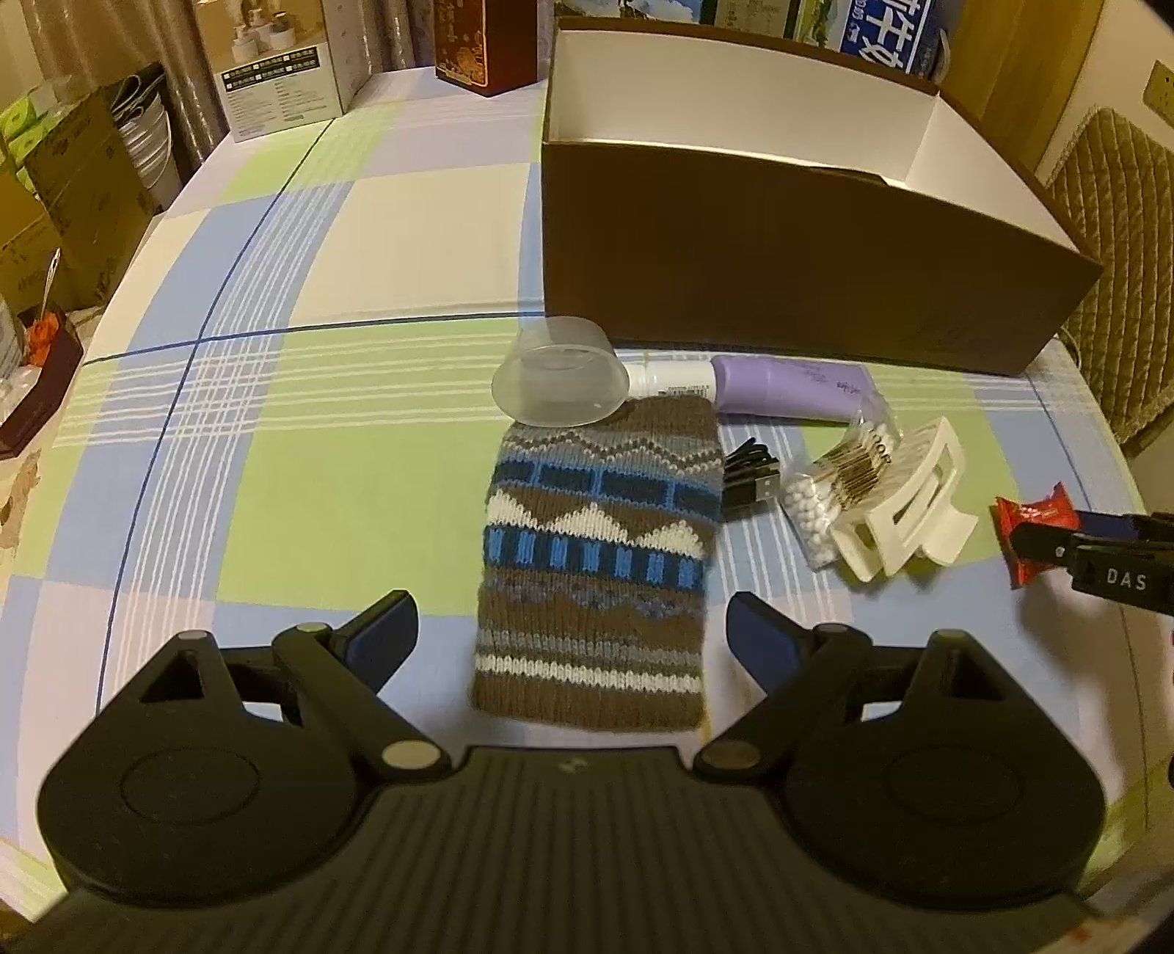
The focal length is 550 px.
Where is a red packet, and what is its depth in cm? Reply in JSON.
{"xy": [1017, 514], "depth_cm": 22.2}
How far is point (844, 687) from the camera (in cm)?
7.4
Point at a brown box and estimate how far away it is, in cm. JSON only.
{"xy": [486, 41], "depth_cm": 40.4}
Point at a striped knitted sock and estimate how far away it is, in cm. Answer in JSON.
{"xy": [601, 521], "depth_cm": 20.1}
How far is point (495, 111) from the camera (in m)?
0.444
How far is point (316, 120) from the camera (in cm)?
44.5
